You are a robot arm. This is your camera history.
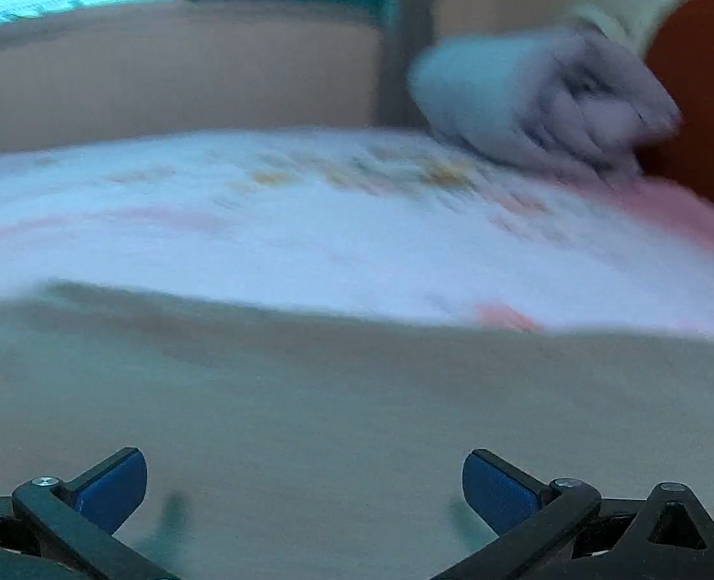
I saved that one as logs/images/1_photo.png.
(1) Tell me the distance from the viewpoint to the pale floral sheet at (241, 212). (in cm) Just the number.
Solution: 52.1
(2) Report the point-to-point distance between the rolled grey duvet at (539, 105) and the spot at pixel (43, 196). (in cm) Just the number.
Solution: 88.5
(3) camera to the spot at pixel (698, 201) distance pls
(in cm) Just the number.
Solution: 92.7
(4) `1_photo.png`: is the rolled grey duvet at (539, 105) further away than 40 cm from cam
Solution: Yes
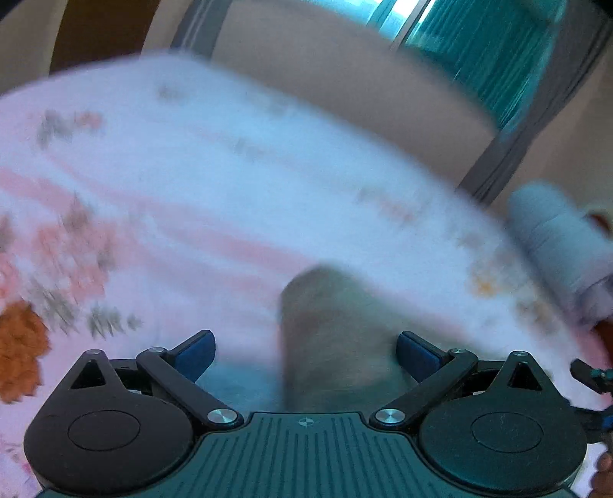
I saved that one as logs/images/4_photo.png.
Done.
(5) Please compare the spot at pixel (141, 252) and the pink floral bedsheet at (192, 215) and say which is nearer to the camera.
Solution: spot at pixel (141, 252)
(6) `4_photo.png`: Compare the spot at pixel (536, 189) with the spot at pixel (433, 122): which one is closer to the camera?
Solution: spot at pixel (536, 189)
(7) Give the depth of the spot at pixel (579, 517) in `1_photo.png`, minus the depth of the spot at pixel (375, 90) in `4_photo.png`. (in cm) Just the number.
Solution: -108.5
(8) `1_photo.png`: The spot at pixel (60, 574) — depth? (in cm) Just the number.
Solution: 5.2
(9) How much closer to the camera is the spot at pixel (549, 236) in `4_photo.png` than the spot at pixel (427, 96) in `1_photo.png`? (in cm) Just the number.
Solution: 54.2
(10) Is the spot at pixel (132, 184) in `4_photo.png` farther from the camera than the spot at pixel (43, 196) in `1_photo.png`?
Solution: No
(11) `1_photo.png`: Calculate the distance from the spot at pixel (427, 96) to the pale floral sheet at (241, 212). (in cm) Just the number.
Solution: 91.3
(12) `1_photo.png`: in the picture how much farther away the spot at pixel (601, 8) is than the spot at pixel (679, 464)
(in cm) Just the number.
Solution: 98.7
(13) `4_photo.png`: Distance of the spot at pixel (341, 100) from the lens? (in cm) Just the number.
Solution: 120.3
